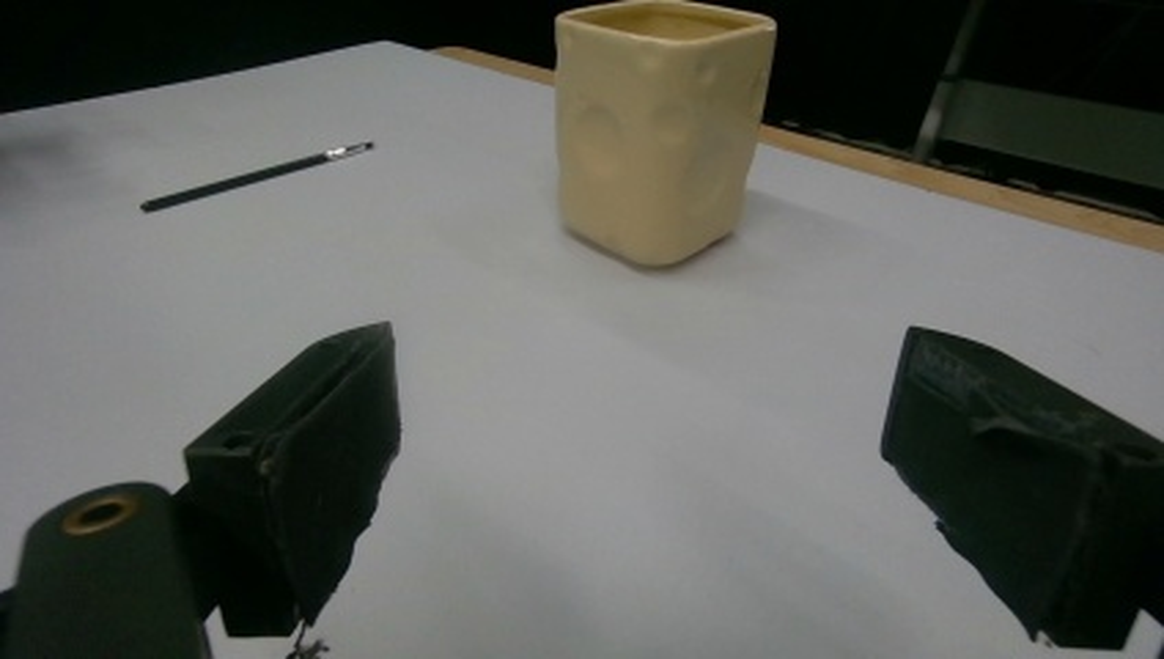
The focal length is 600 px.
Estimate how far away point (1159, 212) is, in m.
1.614
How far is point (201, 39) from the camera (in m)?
1.087
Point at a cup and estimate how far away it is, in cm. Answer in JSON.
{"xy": [665, 61], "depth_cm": 23.7}
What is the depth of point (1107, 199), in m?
1.668
